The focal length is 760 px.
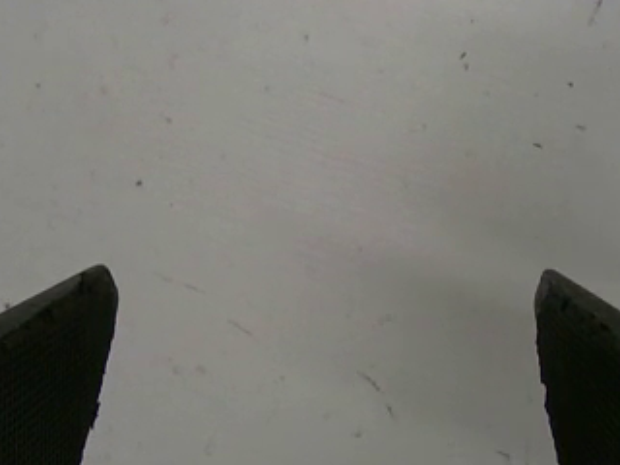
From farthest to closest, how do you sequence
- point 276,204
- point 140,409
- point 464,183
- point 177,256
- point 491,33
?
point 140,409, point 177,256, point 276,204, point 464,183, point 491,33

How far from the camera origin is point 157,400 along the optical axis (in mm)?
481

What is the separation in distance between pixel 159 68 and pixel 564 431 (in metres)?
0.34

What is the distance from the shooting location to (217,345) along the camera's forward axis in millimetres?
457

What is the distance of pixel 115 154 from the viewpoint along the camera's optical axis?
438 millimetres

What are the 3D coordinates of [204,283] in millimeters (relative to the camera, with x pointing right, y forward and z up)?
(-61, 447, -29)

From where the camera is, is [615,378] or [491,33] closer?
[615,378]

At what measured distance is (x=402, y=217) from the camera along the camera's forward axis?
40.1 cm

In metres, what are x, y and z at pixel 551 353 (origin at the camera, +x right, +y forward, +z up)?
(0.043, 0.135, -0.022)

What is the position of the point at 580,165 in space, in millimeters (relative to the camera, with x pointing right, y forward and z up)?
(133, 366, 33)

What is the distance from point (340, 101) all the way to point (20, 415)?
302 millimetres

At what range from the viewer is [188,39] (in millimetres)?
405

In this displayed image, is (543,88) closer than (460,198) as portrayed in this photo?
Yes

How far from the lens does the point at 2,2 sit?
16.92 inches

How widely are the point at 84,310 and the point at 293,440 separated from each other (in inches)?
13.67

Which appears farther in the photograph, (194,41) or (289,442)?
(289,442)

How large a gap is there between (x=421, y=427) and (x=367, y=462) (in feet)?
0.14

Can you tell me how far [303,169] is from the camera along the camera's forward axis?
0.41 m

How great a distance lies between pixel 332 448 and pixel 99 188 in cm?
20.5

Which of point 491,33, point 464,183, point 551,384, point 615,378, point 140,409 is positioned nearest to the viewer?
point 615,378

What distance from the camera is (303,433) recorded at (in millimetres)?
458

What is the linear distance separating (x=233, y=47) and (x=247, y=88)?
22mm

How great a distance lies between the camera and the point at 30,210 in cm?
46.6
